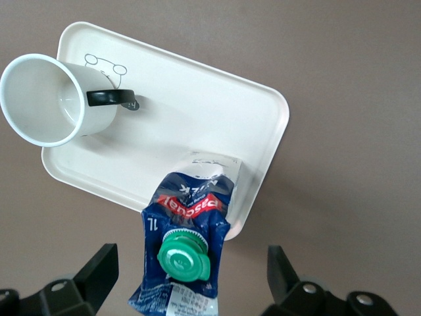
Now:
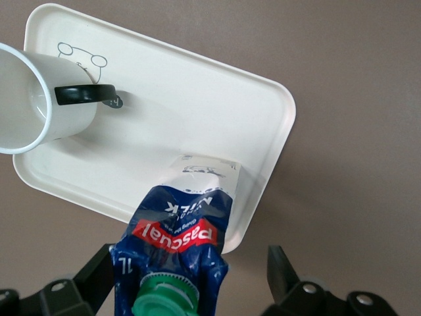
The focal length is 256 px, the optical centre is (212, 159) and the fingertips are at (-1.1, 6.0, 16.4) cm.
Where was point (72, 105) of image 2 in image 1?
[99, 107]
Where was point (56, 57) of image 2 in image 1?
[84, 66]
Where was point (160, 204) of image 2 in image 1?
[175, 185]
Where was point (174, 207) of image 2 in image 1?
[186, 188]
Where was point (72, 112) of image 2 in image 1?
[98, 112]
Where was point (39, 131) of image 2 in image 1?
[69, 129]
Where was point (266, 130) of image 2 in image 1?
[263, 130]
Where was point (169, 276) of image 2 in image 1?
[185, 231]
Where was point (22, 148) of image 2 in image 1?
[55, 142]
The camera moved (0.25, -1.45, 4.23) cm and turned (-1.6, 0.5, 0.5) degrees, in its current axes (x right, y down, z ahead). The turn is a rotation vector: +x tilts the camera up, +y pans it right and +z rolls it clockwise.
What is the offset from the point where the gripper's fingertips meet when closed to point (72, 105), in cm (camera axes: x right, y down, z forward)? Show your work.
Match in image 1: (99, 107)
Lens distortion: small
With the camera's turn undone = (99, 107) rotated by (1.6, -0.5, -0.5) degrees = (95, 100)
Disparity in x = 95 - 72 = 23 px
Pixels from centre = 95 - 212 = -117 px
Depth = (focal length * move right - pixels from centre * move ahead) / disparity = (256 * 0.25 - (-117) * 4.23) / 23 = (64 - (-494.91)) / 23 = 558.91 / 23 = 24.3 cm
Right of the camera = (x - centre x) * depth / focal length = (72 - 212) * 24.3 / 256 = -13.3 cm
Down from the camera = (y - centre y) * depth / focal length = (105 - 159) * 24.3 / 256 = -5.1 cm
From the fingertips = (right, down, depth) - fingertips = (-13.3, -5.1, 24.3) - (-1.1, 6.0, 16.4) = (-12.2, -11.1, 7.9) cm
Between the fingers? no
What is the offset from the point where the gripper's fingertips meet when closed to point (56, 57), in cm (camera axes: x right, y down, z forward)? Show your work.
Match in image 1: (84, 66)
Lens distortion: small
With the camera's turn undone = (84, 66) rotated by (1.6, -0.5, -0.5) degrees = (79, 59)
Disparity in x = 79 - 56 = 23 px
Pixels from centre = 79 - 212 = -133 px
Depth = (focal length * move right - pixels from centre * move ahead) / disparity = (256 * 0.25 - (-133) * 4.23) / 23 = (64 - (-562.59)) / 23 = 626.59 / 23 = 27.2 cm
Right of the camera ~ -16.7 cm
Down from the camera ~ -11.0 cm
From the fingertips = (right, down, depth) - fingertips = (-16.7, -11.0, 27.2) - (-1.1, 6.0, 16.4) = (-15.6, -17.0, 10.8) cm
Between the fingers? no
